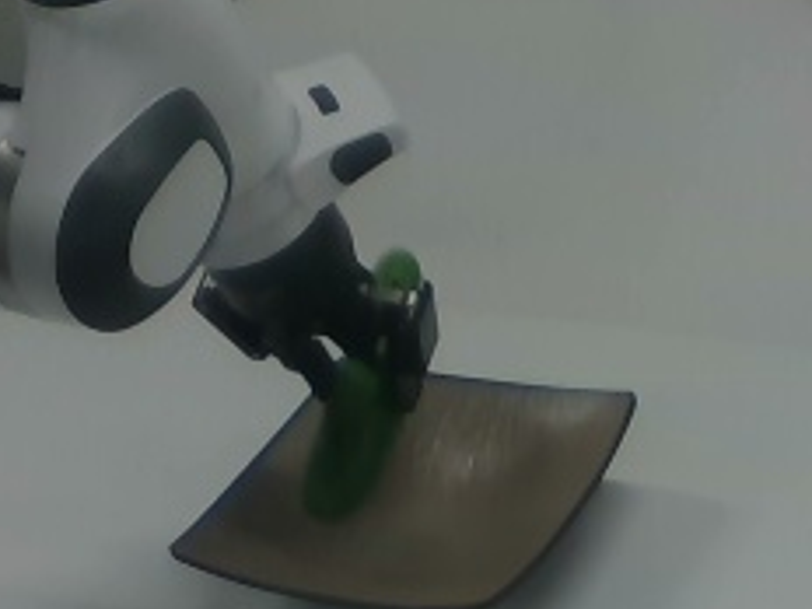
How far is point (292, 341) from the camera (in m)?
1.152
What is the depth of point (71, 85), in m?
0.910
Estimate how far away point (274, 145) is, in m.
1.003
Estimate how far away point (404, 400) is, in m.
1.179
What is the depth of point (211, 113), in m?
0.959
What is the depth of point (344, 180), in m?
1.038
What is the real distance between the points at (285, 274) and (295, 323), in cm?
8.0
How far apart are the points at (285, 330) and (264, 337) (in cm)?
5.4
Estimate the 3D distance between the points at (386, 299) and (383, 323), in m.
0.044
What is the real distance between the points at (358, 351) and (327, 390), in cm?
8.4
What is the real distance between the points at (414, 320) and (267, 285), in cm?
8.3
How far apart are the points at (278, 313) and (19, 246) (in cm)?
20.0
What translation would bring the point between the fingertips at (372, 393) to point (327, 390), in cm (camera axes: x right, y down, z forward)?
-2.6, -0.2, 0.3
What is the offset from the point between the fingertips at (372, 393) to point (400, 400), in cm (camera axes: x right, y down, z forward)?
1.6, 0.4, -2.9
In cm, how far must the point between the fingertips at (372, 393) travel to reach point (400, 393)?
3.6
